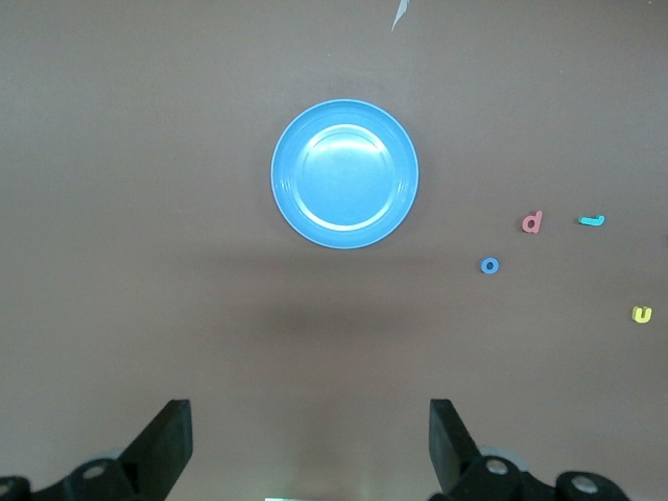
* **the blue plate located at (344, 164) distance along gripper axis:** 409 mm
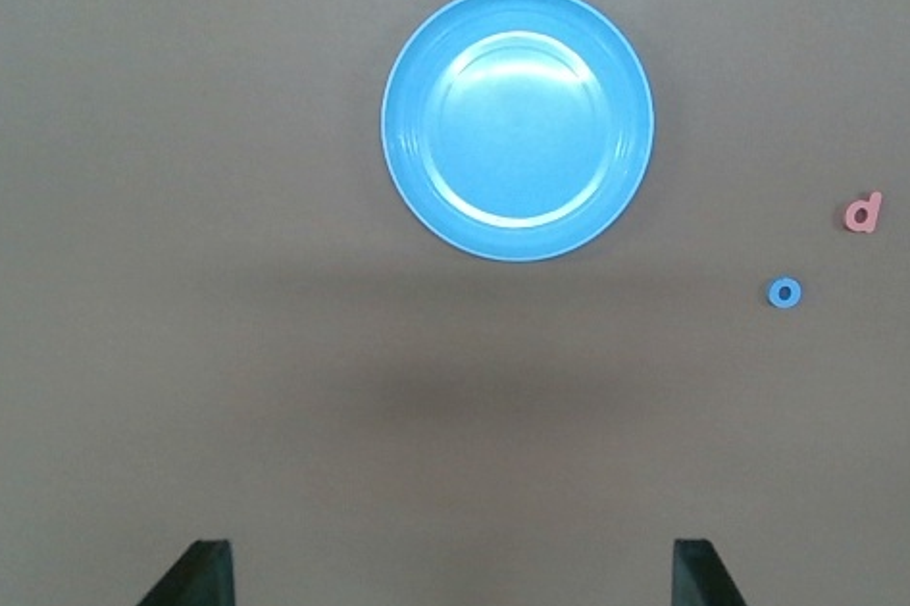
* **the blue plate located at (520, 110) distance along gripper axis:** 409 mm
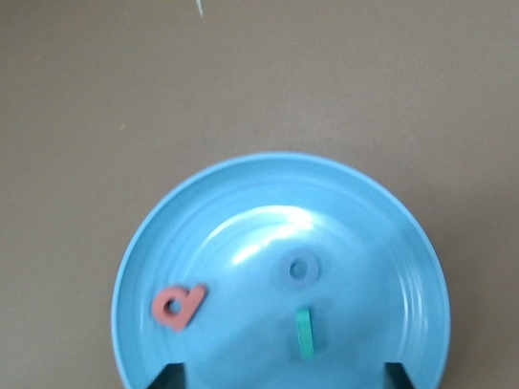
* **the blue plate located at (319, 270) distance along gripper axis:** 72 mm
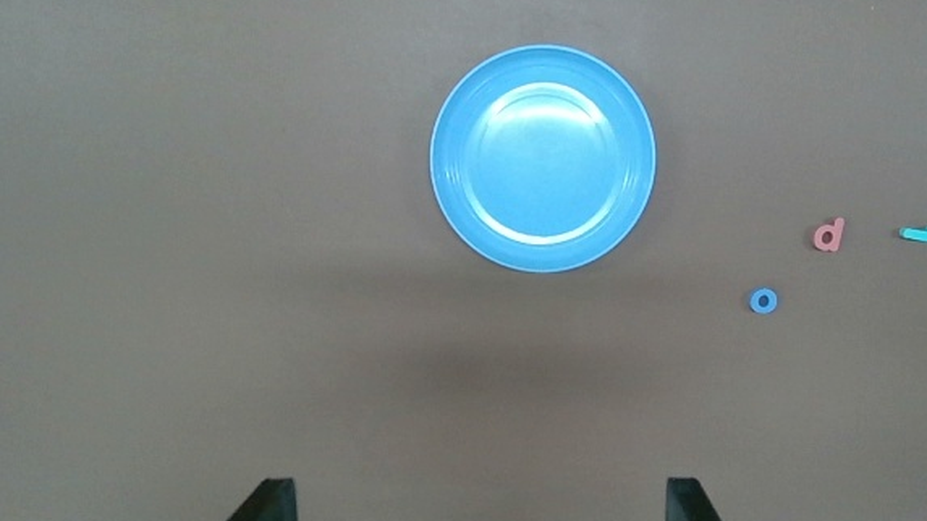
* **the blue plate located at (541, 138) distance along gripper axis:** 414 mm
